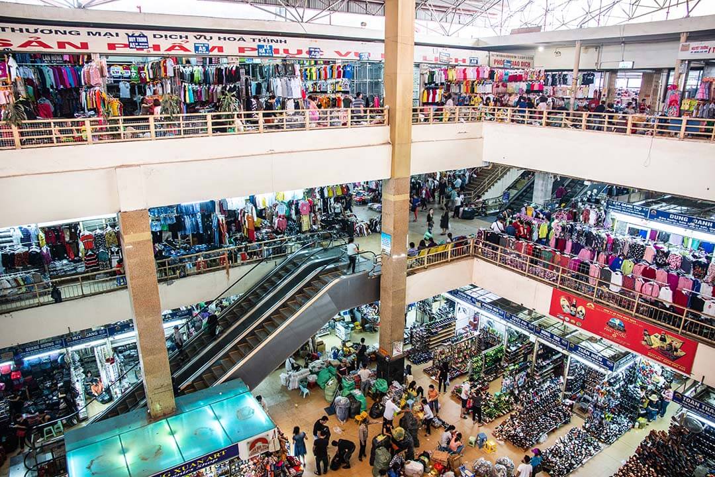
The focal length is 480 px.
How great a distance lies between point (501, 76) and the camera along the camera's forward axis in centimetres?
1723

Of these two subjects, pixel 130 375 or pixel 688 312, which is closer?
pixel 688 312

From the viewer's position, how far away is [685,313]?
34.0ft

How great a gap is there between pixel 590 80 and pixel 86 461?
19.7 metres

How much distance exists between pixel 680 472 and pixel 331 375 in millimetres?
9115

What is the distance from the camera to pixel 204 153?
10680mm

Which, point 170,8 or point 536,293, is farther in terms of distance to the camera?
point 170,8

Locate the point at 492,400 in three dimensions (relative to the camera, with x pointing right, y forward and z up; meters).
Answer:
(3.92, 13.92, -4.71)

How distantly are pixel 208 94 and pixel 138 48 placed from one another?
1985mm

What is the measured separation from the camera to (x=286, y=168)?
1177cm

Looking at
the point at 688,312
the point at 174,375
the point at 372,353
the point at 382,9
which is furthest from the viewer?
the point at 382,9

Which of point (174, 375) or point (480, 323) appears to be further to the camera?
point (480, 323)

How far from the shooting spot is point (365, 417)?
528 inches

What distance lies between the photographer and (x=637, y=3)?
22.0 m

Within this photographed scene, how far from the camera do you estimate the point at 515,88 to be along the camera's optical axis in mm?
17125

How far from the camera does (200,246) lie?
15.5m

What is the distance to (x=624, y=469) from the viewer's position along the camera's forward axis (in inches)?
423

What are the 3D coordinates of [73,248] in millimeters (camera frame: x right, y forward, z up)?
(-8339, 14078, -302)

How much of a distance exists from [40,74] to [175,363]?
819 centimetres

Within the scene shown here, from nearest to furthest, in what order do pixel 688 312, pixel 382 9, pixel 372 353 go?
pixel 688 312 < pixel 372 353 < pixel 382 9

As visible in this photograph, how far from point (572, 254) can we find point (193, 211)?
453 inches

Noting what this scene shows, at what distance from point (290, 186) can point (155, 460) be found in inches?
261

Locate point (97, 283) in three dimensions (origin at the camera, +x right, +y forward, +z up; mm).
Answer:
(-7049, 12992, -1230)
